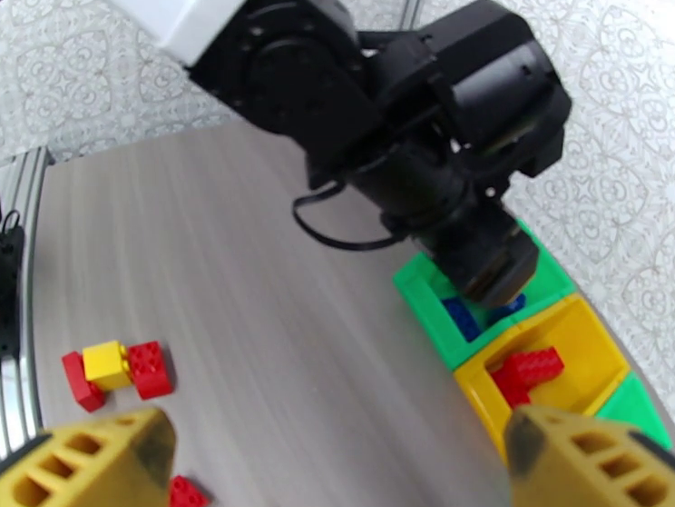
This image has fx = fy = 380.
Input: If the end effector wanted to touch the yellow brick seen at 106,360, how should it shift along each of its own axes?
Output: 0.208 meters left, 0.124 meters down, 0.137 meters forward
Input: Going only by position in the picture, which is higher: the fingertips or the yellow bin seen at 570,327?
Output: the yellow bin seen at 570,327
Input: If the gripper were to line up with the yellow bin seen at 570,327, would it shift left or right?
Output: right
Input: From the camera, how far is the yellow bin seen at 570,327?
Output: 0.378 meters
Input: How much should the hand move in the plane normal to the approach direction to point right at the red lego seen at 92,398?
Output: 0.218 meters left, 0.143 meters down
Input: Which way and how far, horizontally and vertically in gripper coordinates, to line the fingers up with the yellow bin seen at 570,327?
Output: 0.265 meters right, 0.172 meters down
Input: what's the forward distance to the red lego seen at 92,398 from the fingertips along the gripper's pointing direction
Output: 0.104 meters
